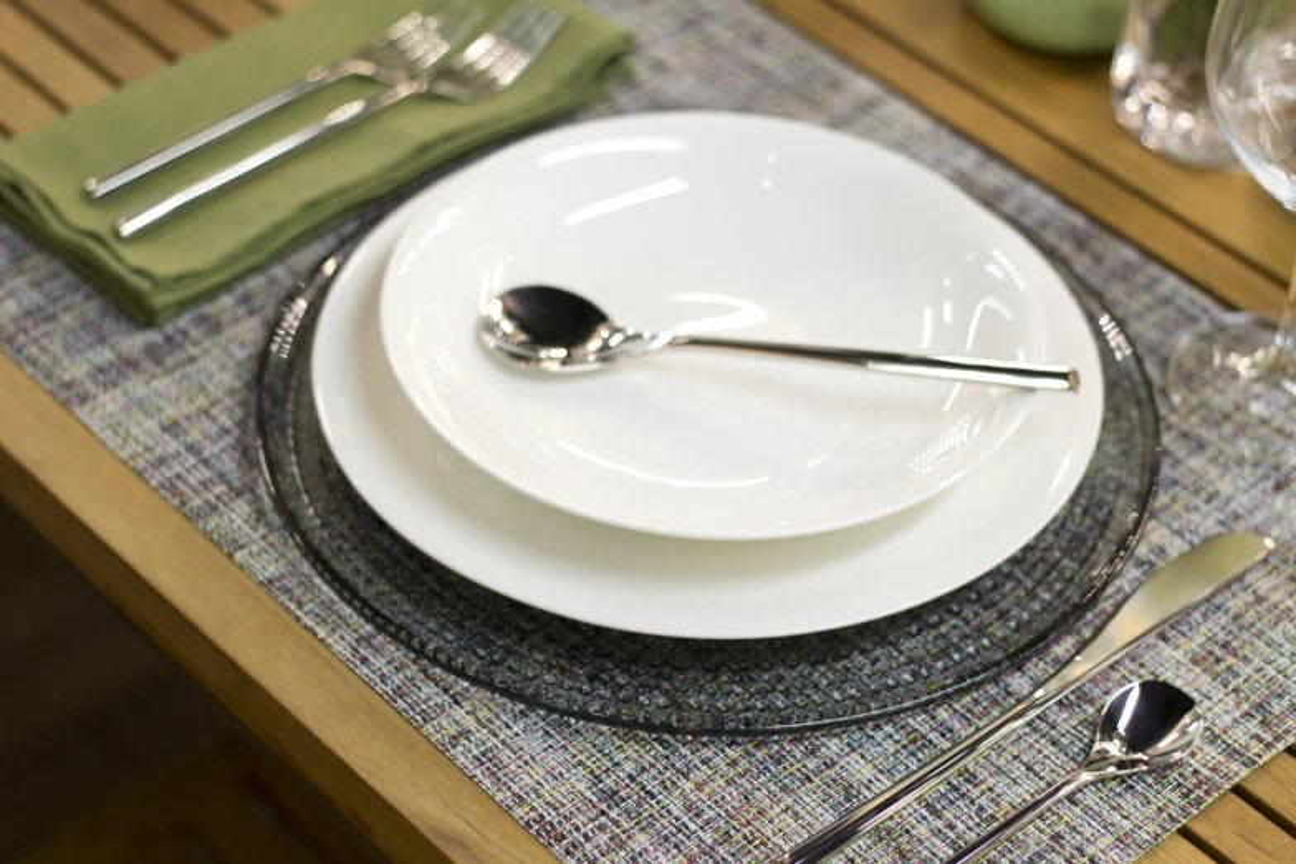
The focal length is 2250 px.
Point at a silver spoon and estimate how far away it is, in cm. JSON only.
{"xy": [603, 345], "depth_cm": 77.7}
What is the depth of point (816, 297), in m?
0.82
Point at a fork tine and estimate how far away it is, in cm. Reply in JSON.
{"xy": [530, 50], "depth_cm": 95.4}
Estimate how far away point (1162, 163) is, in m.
0.94
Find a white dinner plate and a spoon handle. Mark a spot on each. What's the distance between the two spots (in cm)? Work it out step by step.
White dinner plate: at (682, 565), depth ≈ 71.9 cm
Spoon handle: at (912, 363), depth ≈ 74.4 cm
Gap in the image plane ≈ 10.1 cm
Depth gap = 74.4 - 71.9 = 2.5 cm
Distance = sqrt(gap in the image plane^2 + depth gap^2) = sqrt(10.1^2 + 2.5^2) = 10.4 cm
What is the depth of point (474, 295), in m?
0.79
